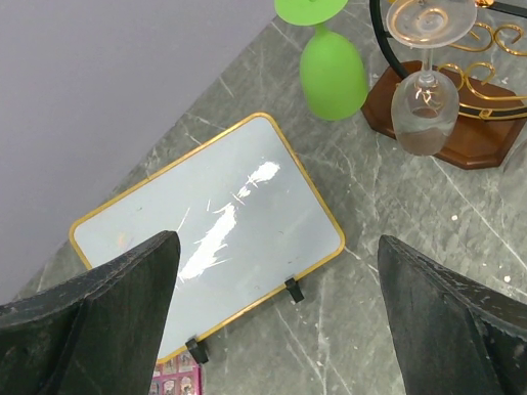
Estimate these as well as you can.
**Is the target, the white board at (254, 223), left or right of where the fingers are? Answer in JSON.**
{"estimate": "left"}

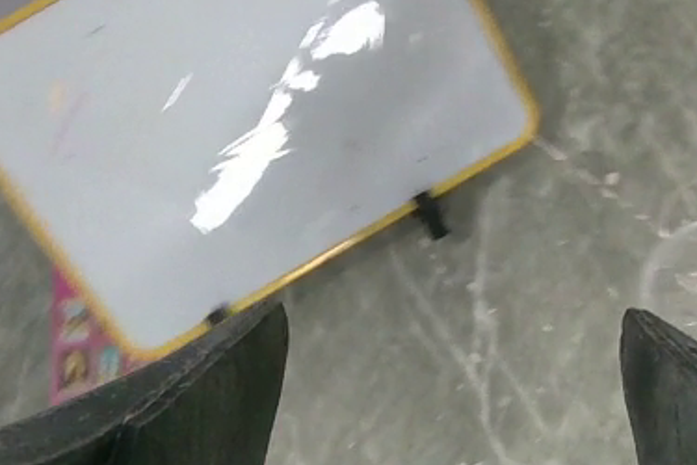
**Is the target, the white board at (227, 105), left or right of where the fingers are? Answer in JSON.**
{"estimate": "left"}

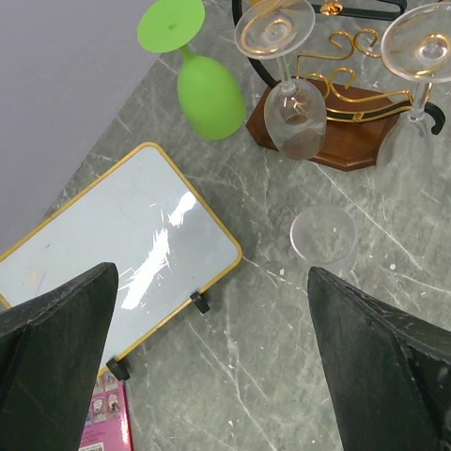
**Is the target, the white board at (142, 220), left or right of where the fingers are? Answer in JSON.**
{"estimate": "left"}

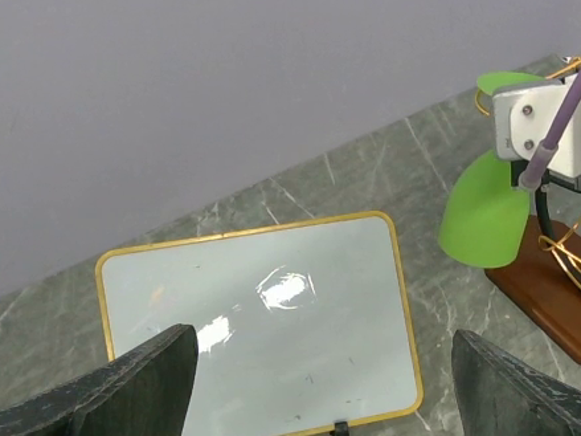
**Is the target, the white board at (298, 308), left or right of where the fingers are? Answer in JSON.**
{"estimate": "left"}

